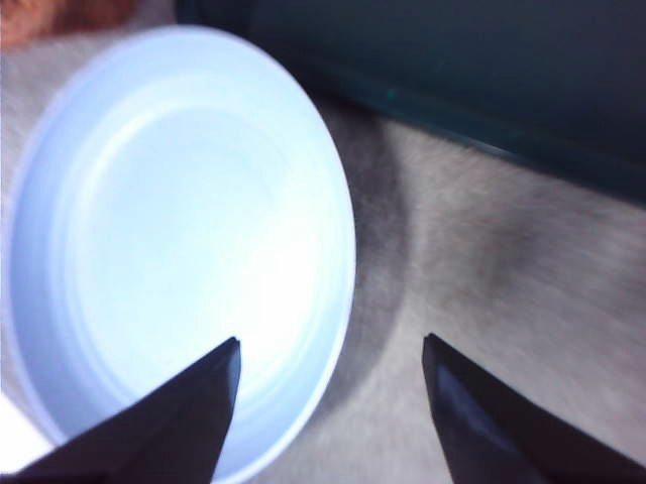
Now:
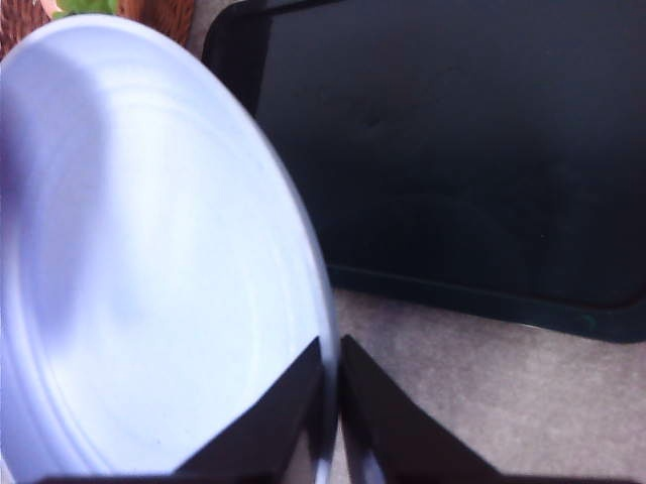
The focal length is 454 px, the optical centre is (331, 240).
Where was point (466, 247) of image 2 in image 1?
[579, 93]
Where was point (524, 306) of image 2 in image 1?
[631, 176]
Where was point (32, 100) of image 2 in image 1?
out of view
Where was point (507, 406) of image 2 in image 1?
[563, 286]
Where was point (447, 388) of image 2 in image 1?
[494, 255]
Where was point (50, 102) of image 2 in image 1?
out of view
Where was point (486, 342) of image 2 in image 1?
[562, 211]
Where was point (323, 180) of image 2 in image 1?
out of view
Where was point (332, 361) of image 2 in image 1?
on the gripper
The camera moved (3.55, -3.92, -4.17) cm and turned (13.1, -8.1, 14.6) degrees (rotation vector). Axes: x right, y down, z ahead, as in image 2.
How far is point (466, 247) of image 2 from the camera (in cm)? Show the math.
In image 1: (579, 93)
Lens distortion: small
With the camera's turn undone = (579, 93) rotated by (-13.1, 8.1, -14.6) degrees = (615, 127)
Shift in x = 615 - 466 = 149 px
Pixels from centre = 615 - 331 = 284 px
Depth = (focal length * move right - pixels from centre * move ahead) / shift = (454 * 3.55 - 284 * (-4.17)) / 149 = (1611.7 - (-1184.28)) / 149 = 2795.98 / 149 = 18.8 cm
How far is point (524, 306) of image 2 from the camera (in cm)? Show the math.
In image 1: (631, 176)
Lens distortion: small
With the camera's turn undone = (631, 176) rotated by (-13.1, 8.1, -14.6) degrees = (707, 190)
Shift in x = 707 - 524 = 183 px
Pixels from centre = 707 - 331 = 376 px
Depth = (focal length * move right - pixels from centre * move ahead) / shift = (454 * 3.55 - 376 * (-4.17)) / 183 = (1611.7 - (-1567.92)) / 183 = 3179.62 / 183 = 17.4 cm
